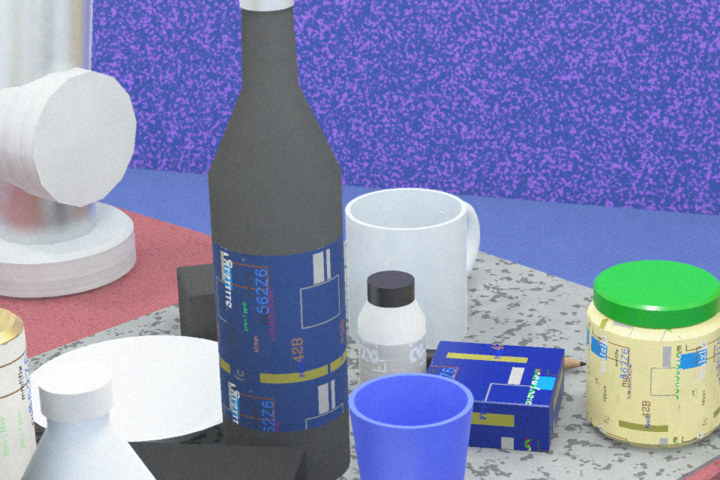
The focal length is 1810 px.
If I'm looking through this camera, how far away is the surface at (220, 180), in cm?
Answer: 101.1
Give me the depth of the jar at (654, 354). [cm]
Answer: 107.5
How much distance separates the camera from the mug at (414, 253), in cm?
Answer: 121.4
I want to know how far the box at (506, 391) is from the camera. [cm]
Answer: 111.0
Is the bottle at (391, 328) more than 300 centimeters from where the picture was taken?
Answer: no
in the picture how much farther away the surface at (106, 267) is than the surface at (247, 217)
[cm]
Answer: 36.1
